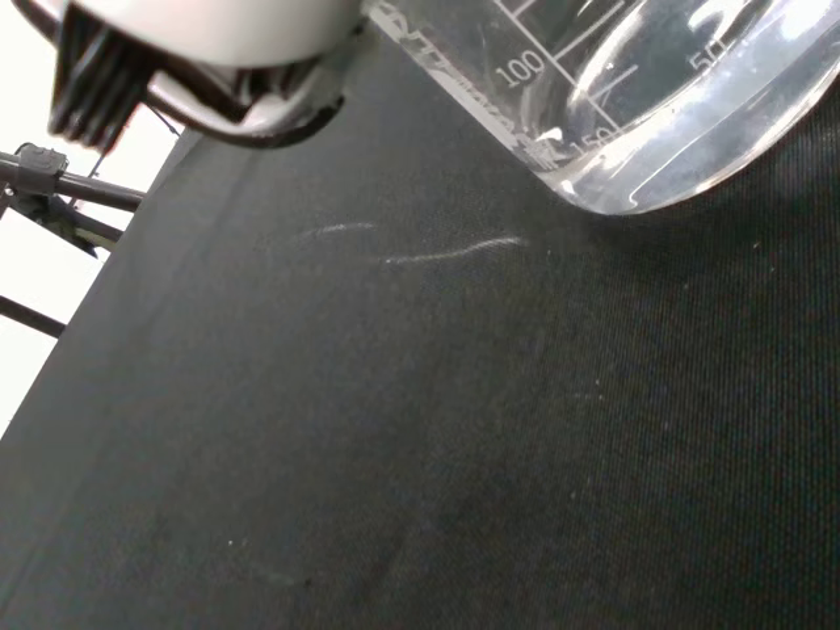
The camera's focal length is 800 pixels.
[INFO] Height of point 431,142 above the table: 0 millimetres
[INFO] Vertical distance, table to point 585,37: 35 millimetres
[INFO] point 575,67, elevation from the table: 32 millimetres
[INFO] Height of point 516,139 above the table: 24 millimetres
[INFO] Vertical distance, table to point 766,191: 0 millimetres
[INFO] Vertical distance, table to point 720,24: 22 millimetres
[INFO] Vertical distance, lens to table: 85 millimetres
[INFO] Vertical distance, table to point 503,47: 41 millimetres
